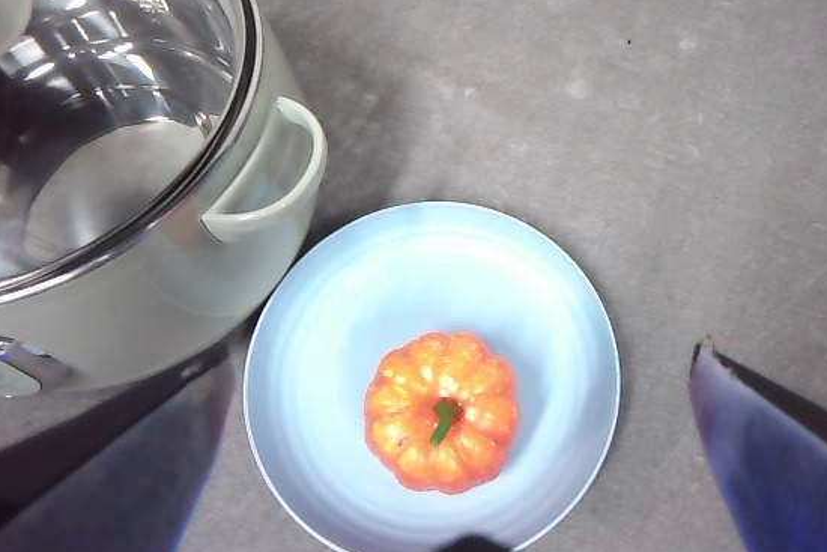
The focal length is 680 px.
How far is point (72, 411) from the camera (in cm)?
38.1
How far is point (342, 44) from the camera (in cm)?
49.2
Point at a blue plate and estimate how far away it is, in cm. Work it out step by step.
Pixel: (346, 307)
Edges: (393, 208), (463, 533)
Size in the image = √((463 − 393)² + (533 − 208)²) = 332 px
True size ≈ 18.2 cm
Depth = focal length × true size ÷ size in the image = 680 × 18.2 ÷ 332 = 37.3 cm
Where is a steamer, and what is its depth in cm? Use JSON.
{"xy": [197, 277], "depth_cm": 31.8}
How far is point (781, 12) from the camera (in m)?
0.49
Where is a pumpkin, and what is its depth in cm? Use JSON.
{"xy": [441, 411], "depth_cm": 31.9}
